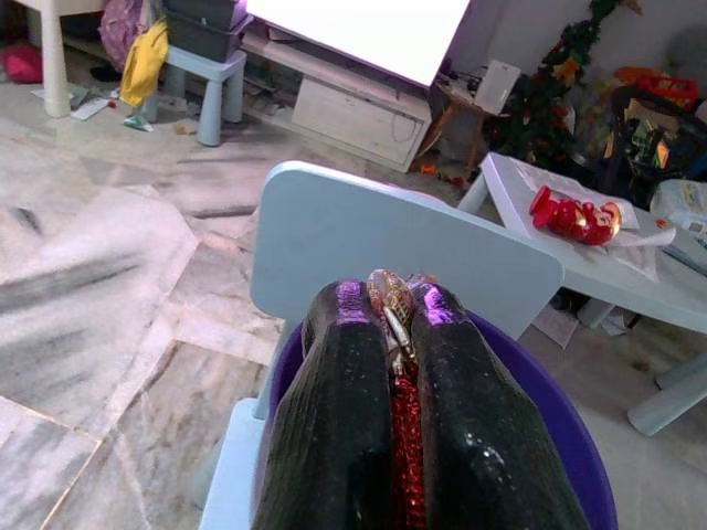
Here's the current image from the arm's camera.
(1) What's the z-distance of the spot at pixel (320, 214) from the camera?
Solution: 18.9 in
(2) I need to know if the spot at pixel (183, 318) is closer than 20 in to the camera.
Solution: no
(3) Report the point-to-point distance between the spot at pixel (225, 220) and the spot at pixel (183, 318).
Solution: 16.0 in
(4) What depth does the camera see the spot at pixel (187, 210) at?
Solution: 52.7 in
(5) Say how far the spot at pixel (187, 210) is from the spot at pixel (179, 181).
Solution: 5.7 in
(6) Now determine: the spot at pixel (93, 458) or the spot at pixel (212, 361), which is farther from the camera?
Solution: the spot at pixel (212, 361)
